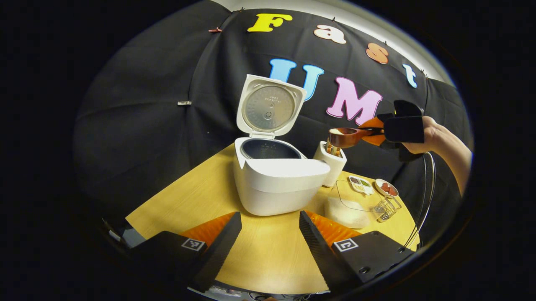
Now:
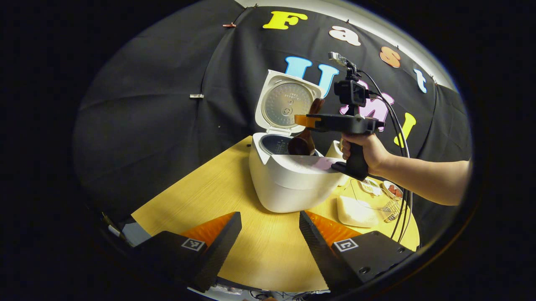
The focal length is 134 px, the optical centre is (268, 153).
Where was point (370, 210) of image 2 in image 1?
[361, 210]
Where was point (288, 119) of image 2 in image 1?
[270, 123]
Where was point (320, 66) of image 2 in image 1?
[304, 66]
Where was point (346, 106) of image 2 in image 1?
[332, 106]
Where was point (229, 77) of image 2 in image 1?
[215, 83]
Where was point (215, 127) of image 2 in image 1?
[203, 133]
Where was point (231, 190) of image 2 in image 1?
[216, 195]
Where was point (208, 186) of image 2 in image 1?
[194, 191]
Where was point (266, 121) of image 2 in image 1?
[248, 125]
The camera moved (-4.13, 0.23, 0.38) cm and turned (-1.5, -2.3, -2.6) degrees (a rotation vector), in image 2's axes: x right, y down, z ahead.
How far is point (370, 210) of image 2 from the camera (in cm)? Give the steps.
Match in image 1: (361, 210)
Lens distortion: too large to triangulate
Estimated depth ≈ 34.6 cm
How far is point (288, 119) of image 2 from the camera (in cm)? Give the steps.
Match in image 1: (270, 123)
Lens distortion: too large to triangulate
Estimated depth ≈ 50.9 cm
